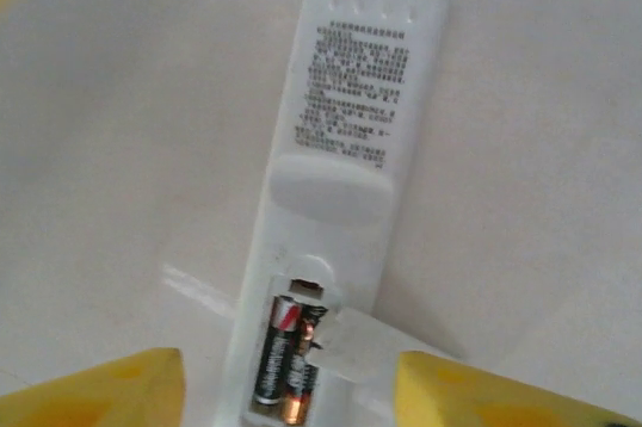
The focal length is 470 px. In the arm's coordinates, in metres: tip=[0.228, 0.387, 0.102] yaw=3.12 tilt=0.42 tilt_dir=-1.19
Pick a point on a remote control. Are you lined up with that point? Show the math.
Remote control: at (339, 156)
Going straight down, the gripper lands at: (322, 285)
Offset right in the image ≈ 0.005 m
Offset up in the image ≈ 0.044 m
Image right, in the arm's axes = (cos(yaw), sin(yaw)) = (cos(3.12), sin(3.12)) = (-1.000, 0.022)
Image up, in the arm's axes = (-sin(yaw), cos(yaw)) = (-0.022, -1.000)
Move = offset right × image right + offset up × image up = 0.005 × (-1.000, 0.022) + 0.044 × (-0.022, -1.000) = (-0.006, -0.044) m
Goal = tip + move = (0.228, 0.387) + (-0.006, -0.044) = (0.222, 0.343) m
Distance to move = √((-0.006)² + (-0.044)²) = 0.044 m
Lined up (within 0.02 m)? 0.044 ≥ 0.02, so no
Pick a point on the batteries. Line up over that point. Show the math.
Batteries: at (285, 365)
Going straight down, the gripper lands at: (322, 285)
Offset right in the image ≈ -0.013 m
Offset up in the image ≈ -0.030 m
Image right, in the arm's axes = (cos(yaw), sin(yaw)) = (cos(3.12), sin(3.12)) = (-1.000, 0.022)
Image up, in the arm's axes = (-sin(yaw), cos(yaw)) = (-0.022, -1.000)
Move = offset right × image right + offset up × image up = -0.013 × (-1.000, 0.022) + (-0.030) × (-0.022, -1.000) = (0.014, 0.030) m
Goal = tip + move = (0.228, 0.387) + (0.014, 0.030) = (0.242, 0.417) m
Distance to move = √(0.014² + 0.030²) = 0.033 m
Lined up before moving (within 0.02 m)? 0.033 ≥ 0.02, so no
